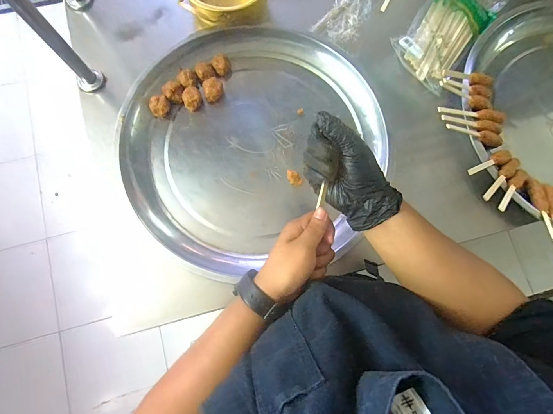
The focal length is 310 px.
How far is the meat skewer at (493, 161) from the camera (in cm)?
54.6
